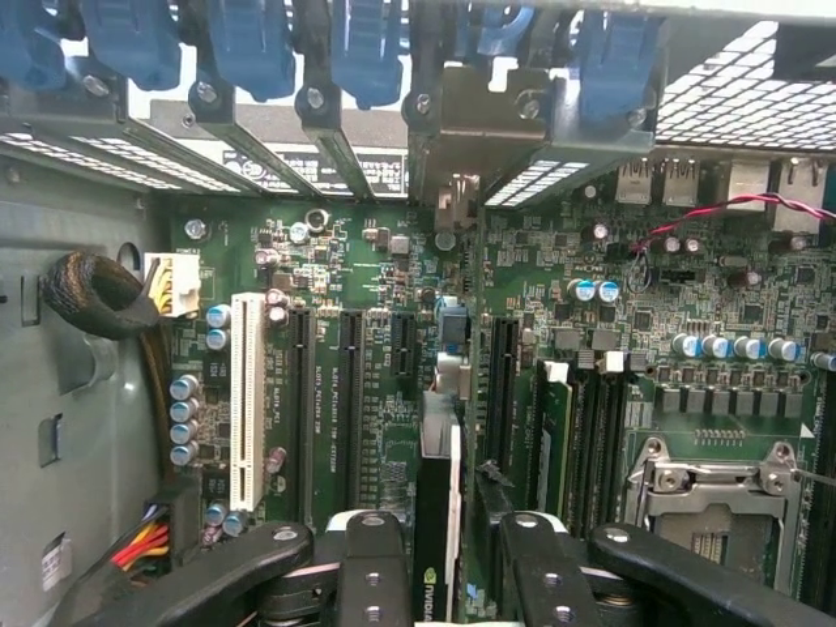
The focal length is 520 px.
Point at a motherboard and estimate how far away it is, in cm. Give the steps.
Position in the image: (628, 382)
Endpoints: (172, 413), (823, 392)
Span in the image = sqrt((823 - 172)^2 + (413 - 392)^2) = 651 px
Physical span ≈ 27.0 cm
Distance from the camera = focal length * physical span / span in the image = 520 * 27.0 / 651 = 21.6 cm
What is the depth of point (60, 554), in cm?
15.9
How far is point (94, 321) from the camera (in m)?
0.147
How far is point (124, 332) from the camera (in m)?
0.155
